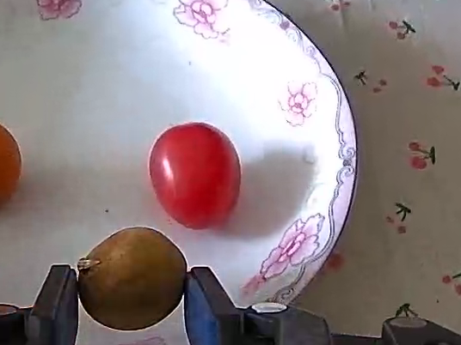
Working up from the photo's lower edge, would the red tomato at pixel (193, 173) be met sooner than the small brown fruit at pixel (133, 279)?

no

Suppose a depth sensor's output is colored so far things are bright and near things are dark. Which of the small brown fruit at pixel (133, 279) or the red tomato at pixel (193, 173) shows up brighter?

the red tomato

